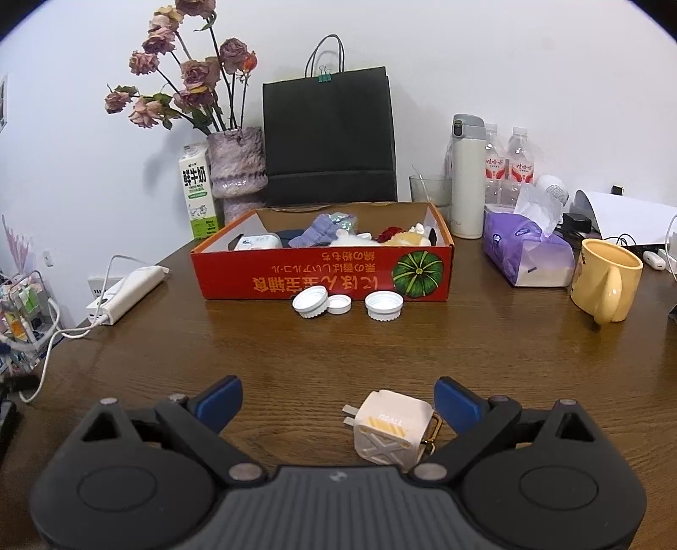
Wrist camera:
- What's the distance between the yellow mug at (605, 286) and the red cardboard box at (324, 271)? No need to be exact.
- roughly 32 centimeters
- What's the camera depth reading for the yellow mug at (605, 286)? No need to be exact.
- roughly 25 centimeters
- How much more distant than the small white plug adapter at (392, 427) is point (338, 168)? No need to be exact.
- roughly 38 centimeters
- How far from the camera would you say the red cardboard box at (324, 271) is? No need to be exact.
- roughly 36 centimeters
